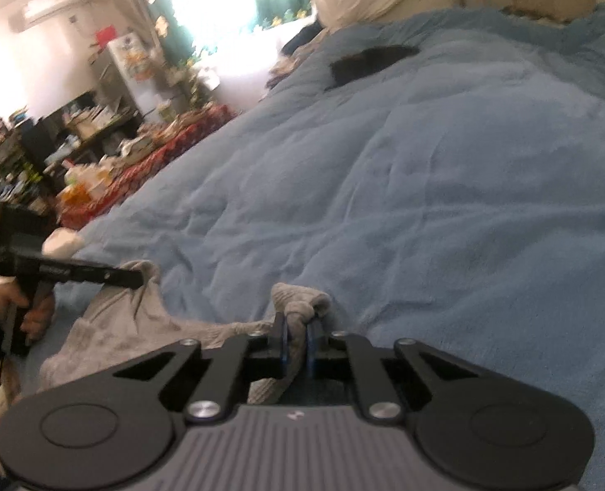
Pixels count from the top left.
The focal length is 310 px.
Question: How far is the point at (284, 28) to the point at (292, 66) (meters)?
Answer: 0.3 m

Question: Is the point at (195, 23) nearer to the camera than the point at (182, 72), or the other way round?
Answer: the point at (195, 23)

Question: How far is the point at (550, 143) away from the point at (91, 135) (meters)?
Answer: 2.9 m

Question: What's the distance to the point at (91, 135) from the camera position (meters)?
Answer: 2.1 m

